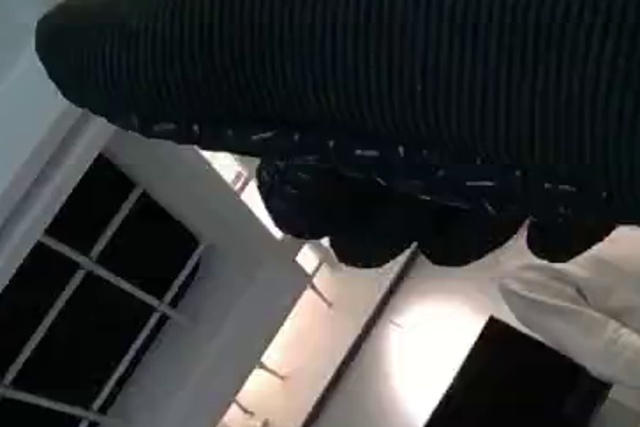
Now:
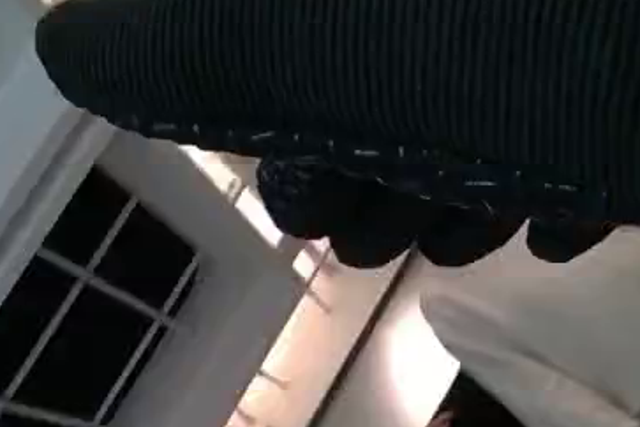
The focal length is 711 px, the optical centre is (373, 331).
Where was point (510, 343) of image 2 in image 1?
moved
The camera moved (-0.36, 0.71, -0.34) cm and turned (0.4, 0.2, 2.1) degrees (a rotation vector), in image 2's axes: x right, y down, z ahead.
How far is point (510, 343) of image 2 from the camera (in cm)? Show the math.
Same point in image 1: it moved, so can't triangulate
Estimated depth ≈ 97.3 cm
